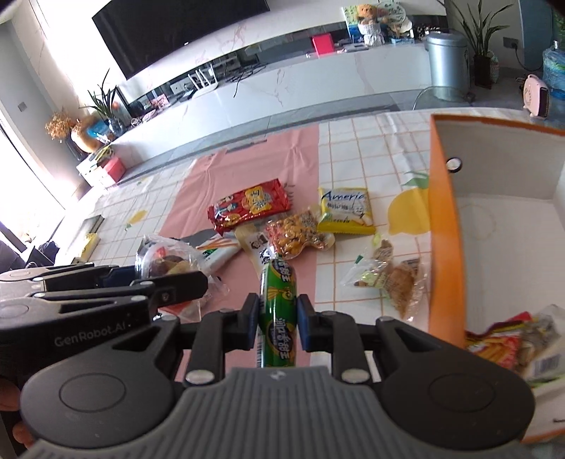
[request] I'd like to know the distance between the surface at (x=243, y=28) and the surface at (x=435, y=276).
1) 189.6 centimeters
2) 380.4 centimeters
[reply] 1
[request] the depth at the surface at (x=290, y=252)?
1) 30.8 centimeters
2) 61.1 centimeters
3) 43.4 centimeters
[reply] 1
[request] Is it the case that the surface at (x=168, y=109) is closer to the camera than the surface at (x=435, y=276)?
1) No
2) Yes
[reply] 1
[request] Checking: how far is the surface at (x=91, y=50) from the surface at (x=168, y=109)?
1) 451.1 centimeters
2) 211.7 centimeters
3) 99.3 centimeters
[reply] 3
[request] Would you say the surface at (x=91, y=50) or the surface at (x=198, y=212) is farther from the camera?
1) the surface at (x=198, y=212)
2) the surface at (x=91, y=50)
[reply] 2
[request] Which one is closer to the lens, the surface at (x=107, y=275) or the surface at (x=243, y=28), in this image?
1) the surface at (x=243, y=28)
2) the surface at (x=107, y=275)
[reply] 2
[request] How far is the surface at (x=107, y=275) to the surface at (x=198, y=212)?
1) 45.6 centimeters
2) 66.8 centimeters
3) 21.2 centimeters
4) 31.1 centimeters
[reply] 4
